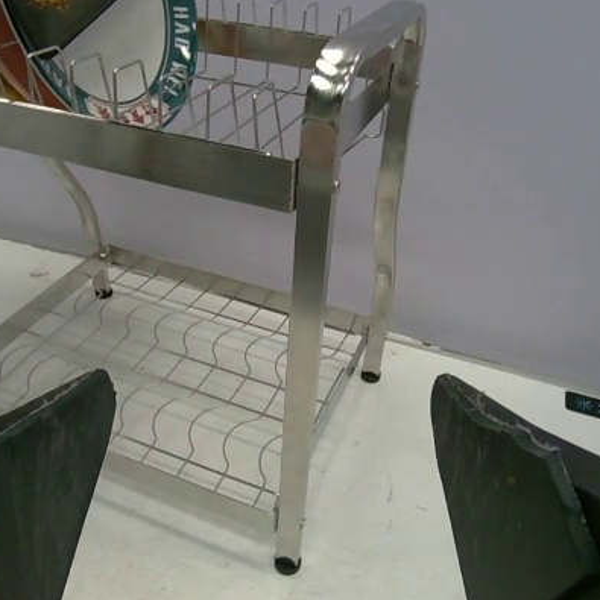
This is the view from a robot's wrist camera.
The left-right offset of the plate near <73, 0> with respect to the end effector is 12.9 centimeters to the left.
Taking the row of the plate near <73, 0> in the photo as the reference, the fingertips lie below it.
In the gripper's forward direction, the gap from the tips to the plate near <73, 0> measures 29.2 centimeters.
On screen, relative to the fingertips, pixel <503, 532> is lower.
